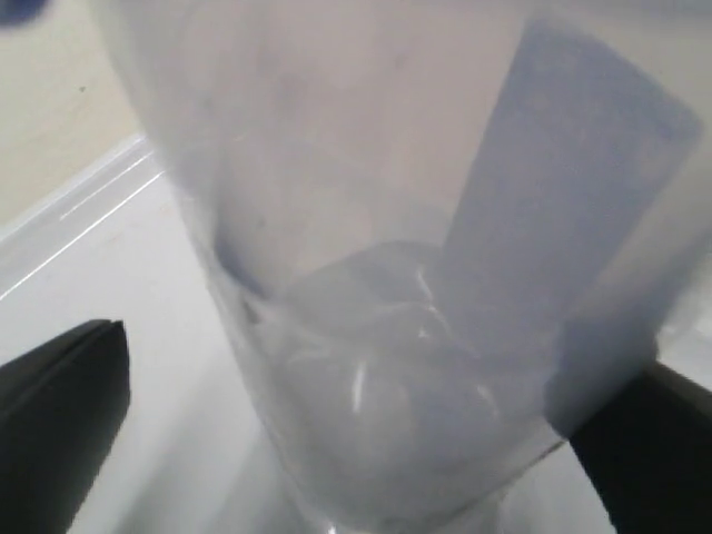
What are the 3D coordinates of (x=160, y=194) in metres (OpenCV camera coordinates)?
(-0.075, -0.019, 0.213)

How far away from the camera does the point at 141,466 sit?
5.90 inches

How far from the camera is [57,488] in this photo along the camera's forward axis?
8.0 cm

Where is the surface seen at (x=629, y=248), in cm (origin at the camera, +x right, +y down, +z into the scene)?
(9.6, 0.2, 19.3)

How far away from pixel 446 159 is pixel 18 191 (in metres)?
0.163

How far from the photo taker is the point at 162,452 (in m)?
0.152

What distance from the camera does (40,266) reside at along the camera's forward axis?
0.189 meters

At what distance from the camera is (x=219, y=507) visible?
143 mm

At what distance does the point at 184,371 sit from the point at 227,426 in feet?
0.075

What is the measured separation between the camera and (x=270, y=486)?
0.147 m

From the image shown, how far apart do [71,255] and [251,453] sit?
97 millimetres

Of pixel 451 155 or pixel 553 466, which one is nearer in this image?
pixel 553 466

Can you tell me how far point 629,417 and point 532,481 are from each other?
0.069 m

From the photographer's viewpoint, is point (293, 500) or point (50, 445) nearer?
point (50, 445)

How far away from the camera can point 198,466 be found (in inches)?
5.89

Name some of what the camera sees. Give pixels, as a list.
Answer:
- container (378, 277)

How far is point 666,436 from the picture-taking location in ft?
0.257
